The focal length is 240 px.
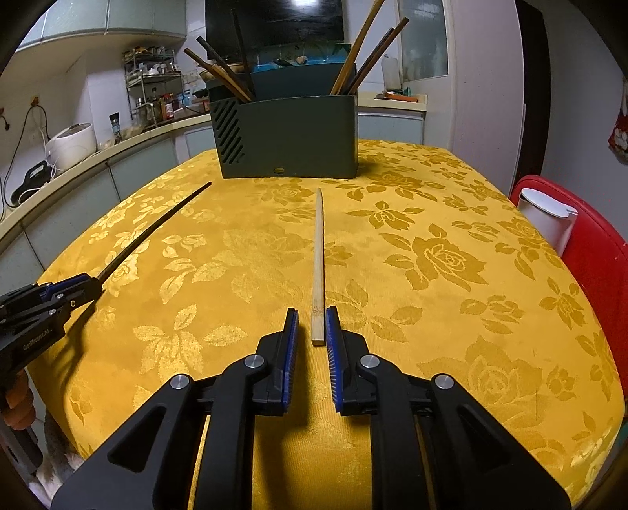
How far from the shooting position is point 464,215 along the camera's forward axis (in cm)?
22.1

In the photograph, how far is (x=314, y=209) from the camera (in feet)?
0.788

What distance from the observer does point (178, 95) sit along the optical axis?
1.162 m

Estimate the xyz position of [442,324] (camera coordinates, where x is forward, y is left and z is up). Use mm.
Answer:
(121, -75, -39)

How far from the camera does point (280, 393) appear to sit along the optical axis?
65mm

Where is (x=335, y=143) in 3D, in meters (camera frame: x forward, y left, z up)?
(0.281, -0.030, 0.144)

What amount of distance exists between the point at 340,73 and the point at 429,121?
78.3cm

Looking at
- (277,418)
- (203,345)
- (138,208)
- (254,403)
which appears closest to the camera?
(254,403)

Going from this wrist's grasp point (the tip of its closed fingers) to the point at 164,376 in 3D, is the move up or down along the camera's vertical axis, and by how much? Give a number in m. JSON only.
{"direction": "down", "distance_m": 0.028}

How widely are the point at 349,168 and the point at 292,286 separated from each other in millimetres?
208

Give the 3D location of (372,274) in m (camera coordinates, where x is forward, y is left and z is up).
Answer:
(0.160, -0.041, -0.011)

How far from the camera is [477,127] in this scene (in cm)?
57.3

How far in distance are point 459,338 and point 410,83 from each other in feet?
4.354

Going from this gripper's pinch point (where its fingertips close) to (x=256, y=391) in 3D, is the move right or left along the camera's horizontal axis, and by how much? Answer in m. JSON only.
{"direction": "left", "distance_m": 0.019}

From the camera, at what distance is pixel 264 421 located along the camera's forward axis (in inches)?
3.44

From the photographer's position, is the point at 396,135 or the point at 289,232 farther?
the point at 396,135

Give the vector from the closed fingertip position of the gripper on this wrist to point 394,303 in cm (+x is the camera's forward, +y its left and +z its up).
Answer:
(0.8, -4.8, 0.8)

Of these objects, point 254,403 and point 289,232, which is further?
point 289,232

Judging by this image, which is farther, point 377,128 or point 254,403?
point 377,128

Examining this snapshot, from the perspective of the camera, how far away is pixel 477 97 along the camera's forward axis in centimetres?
50.8

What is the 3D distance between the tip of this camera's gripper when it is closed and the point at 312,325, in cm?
0.3

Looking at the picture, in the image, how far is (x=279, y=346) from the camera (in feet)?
0.282

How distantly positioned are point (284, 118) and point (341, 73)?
0.095 m

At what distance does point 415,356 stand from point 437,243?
0.111 meters

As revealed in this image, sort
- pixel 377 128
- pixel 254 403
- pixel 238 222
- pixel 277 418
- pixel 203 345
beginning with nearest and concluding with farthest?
1. pixel 254 403
2. pixel 277 418
3. pixel 203 345
4. pixel 238 222
5. pixel 377 128

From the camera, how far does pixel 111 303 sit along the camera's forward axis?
0.475 feet

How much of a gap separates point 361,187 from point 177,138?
1.141 m
